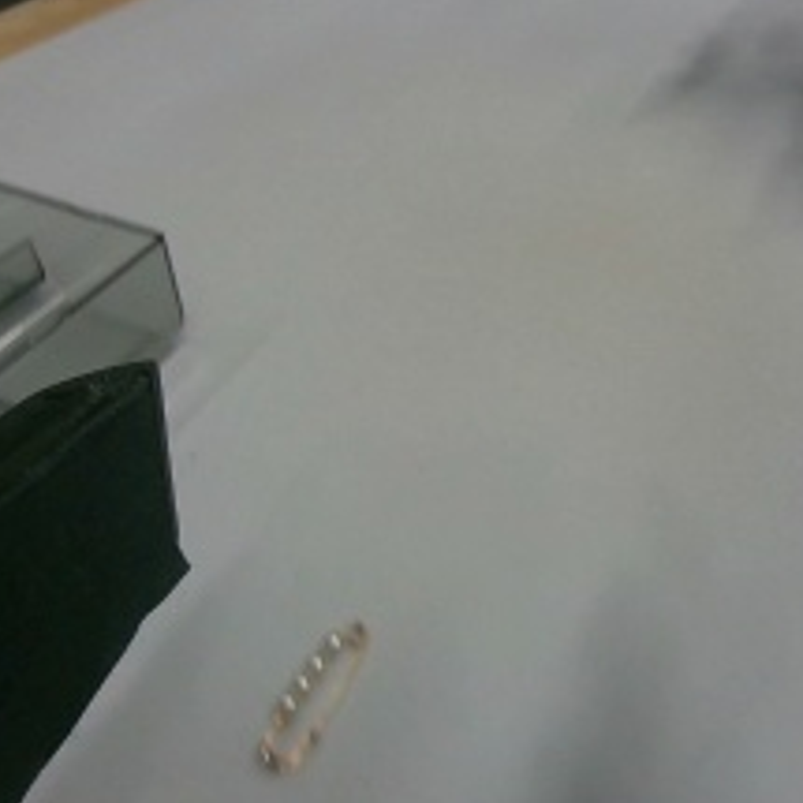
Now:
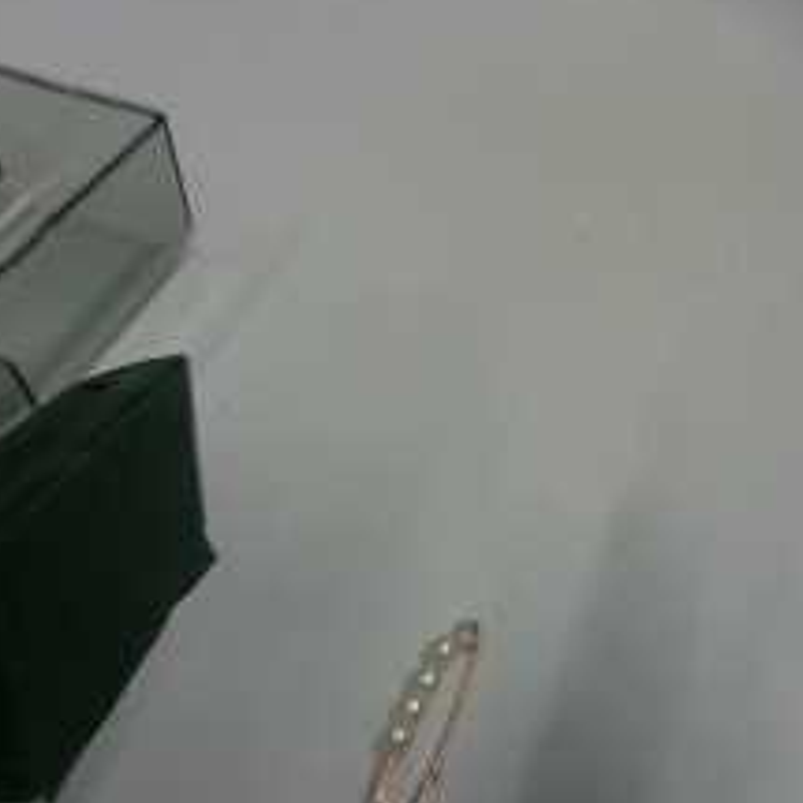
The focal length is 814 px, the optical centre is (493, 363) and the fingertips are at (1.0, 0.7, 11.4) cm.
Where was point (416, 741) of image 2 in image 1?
[304, 712]
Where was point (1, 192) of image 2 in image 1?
[43, 291]
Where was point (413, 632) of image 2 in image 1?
[315, 632]
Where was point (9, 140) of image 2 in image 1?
[52, 252]
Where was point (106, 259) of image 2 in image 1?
[114, 342]
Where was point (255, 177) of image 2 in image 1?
[243, 283]
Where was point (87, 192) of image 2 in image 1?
[100, 291]
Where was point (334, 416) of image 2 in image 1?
[281, 467]
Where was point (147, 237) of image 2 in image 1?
[148, 326]
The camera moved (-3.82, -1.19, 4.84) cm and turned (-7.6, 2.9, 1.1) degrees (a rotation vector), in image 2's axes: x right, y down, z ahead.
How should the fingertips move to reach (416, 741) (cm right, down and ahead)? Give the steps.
Match in image 1: (304, 712)
Lens distortion: small
Corrected for the turn = (304, 712) rotated by (7.6, -2.9, -1.1) degrees = (275, 598)
Shift in y = 598 - 741 = -143 px
Pixels from centre = 598 - 363 = 235 px
Depth = (focal length * move down - pixels from centre * move ahead) / shift = (814 * (-1.19) - 235 * 4.84) / (-143) = (-968.66 - 1137.4) / (-143) = -2106.06 / (-143) = 14.7 cm
Right of the camera = (x - centre x) * depth / focal length = (416 - 493) * 14.7 / 814 = -1.4 cm
Down from the camera = (y - centre y) * depth / focal length = (741 - 363) * 14.7 / 814 = 6.8 cm
Offset = (right, down, depth) - fingertips = (-1.4, 6.8, 14.7) - (1.0, 0.7, 11.4) = (-2.4, 6.1, 3.3) cm
If I closed now, would that point be between the fingertips? no
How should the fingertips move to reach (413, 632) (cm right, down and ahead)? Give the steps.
Match in image 1: (315, 632)
Lens distortion: small
Corrected for the turn = (315, 632) rotated by (7.6, -2.9, -1.1) degrees = (282, 523)
Shift in x = 282 - 413 = -131 px
Pixels from centre = 282 - 493 = -211 px
Depth = (focal length * move right - pixels from centre * move ahead) / shift = (814 * (-3.82) - (-211) * 4.84) / (-131) = (-3109.48 - (-1021.24)) / (-131) = -2088.24 / (-131) = 15.9 cm
Right of the camera = (x - centre x) * depth / focal length = (413 - 493) * 15.9 / 814 = -1.6 cm
Down from the camera = (y - centre y) * depth / focal length = (632 - 363) * 15.9 / 814 = 5.3 cm
Offset = (right, down, depth) - fingertips = (-1.6, 5.3, 15.9) - (1.0, 0.7, 11.4) = (-2.6, 4.6, 4.5) cm
If I closed now, would that point be between the fingertips? no
